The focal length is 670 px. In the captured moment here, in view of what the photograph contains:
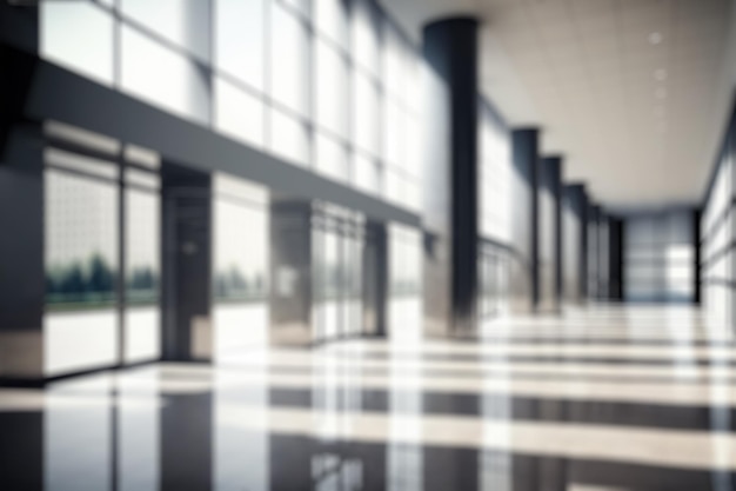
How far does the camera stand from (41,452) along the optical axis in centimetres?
607

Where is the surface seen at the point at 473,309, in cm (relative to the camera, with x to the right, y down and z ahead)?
(271, 163, 1717)

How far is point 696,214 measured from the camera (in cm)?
5469

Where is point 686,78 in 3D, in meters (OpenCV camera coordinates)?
(9.80, -5.14, 20.55)

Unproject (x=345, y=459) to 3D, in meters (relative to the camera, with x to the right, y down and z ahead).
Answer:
(-0.20, 1.85, 5.77)

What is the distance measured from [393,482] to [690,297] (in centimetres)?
5537

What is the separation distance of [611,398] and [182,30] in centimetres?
933

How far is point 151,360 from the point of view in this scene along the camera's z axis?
12.4 m

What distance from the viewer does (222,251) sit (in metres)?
15.2

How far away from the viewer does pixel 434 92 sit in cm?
1744

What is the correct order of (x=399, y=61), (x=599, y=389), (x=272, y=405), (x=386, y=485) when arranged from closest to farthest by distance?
(x=386, y=485), (x=272, y=405), (x=599, y=389), (x=399, y=61)

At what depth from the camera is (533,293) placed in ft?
96.0

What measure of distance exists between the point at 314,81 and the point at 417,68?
7.01 metres

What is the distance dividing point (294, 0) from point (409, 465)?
11821mm

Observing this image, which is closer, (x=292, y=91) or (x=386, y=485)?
(x=386, y=485)

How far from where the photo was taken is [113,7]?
9.78m

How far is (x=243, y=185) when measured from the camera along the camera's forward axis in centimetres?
1195

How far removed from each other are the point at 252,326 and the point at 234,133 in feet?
44.6

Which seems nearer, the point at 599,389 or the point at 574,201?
the point at 599,389

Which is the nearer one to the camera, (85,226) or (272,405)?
(272,405)

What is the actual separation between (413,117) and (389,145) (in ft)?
7.79

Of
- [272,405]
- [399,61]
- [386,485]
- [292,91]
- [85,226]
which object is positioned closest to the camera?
[386,485]

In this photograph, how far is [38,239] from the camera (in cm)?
923
